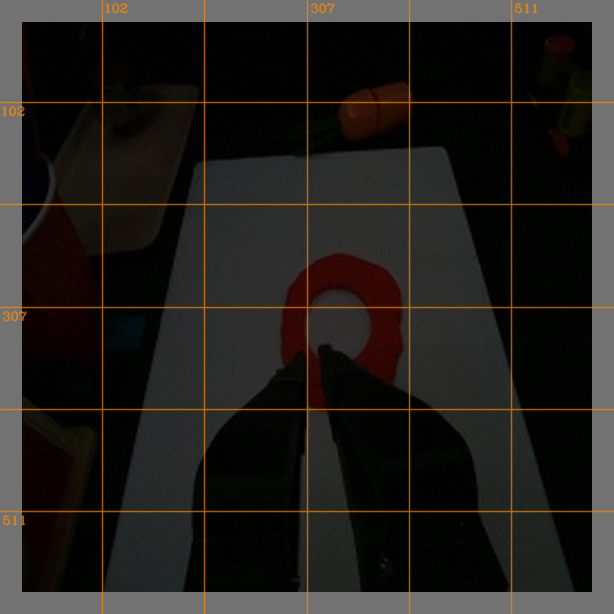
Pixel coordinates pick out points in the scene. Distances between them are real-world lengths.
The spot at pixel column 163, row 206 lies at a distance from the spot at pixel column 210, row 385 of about 160 millimeters.
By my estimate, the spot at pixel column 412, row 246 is 301 millimeters from the camera.
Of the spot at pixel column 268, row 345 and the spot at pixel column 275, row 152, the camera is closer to the spot at pixel column 268, row 345.
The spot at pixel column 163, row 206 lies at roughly 340 millimeters from the camera.
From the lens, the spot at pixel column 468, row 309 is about 271 millimeters away.
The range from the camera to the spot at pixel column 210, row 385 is 260 millimeters.
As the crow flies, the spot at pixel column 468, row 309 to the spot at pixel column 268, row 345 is 157 millimeters.
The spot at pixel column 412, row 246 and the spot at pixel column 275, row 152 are 168 millimeters apart.
